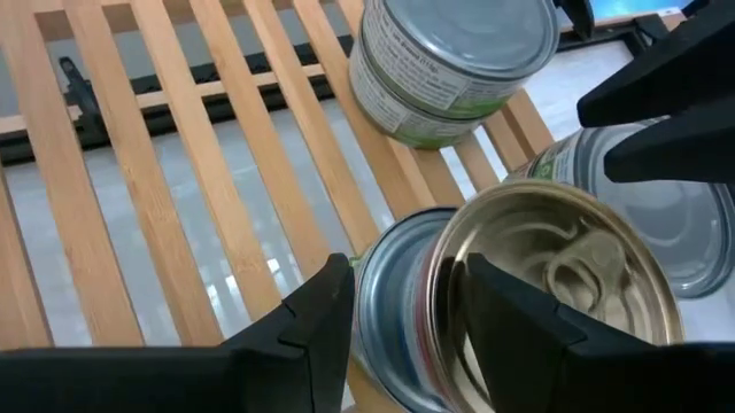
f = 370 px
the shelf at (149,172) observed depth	0.17 m.
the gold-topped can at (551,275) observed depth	0.12 m.
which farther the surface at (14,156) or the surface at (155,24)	The surface at (14,156).
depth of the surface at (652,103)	0.13 m.
